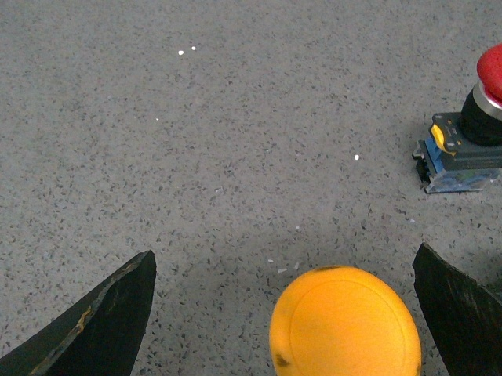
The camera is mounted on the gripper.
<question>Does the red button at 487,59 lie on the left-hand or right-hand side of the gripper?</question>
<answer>Right, that's it.</answer>
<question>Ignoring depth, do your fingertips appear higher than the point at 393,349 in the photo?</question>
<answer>Yes.</answer>
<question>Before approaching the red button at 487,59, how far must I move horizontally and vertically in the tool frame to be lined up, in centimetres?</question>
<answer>Go 9.2 cm to the right and 5.3 cm up.</answer>
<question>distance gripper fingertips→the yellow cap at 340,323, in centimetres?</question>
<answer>It measures 3.0 cm.</answer>
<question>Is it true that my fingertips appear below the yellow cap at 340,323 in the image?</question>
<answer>No.</answer>
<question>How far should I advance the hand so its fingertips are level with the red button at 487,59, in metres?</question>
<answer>About 0.066 m along the axis.</answer>
